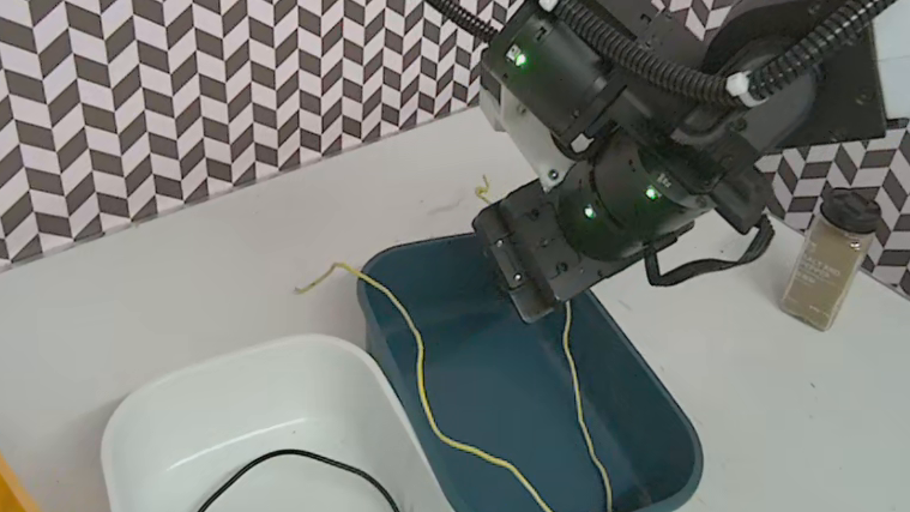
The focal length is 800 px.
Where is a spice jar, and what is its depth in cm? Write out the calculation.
Pixel: (825, 265)
Edges: (798, 319), (861, 191)
Apparent size = √((861 - 798)² + (319 - 191)²) = 143 px
Real size ≈ 11.7 cm
Distance = focal length × real size / apparent size = 800 × 11.7 / 143 = 65.5 cm
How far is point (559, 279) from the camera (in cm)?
43.6
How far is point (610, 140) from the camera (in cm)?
38.1
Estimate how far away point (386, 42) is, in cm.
82.7
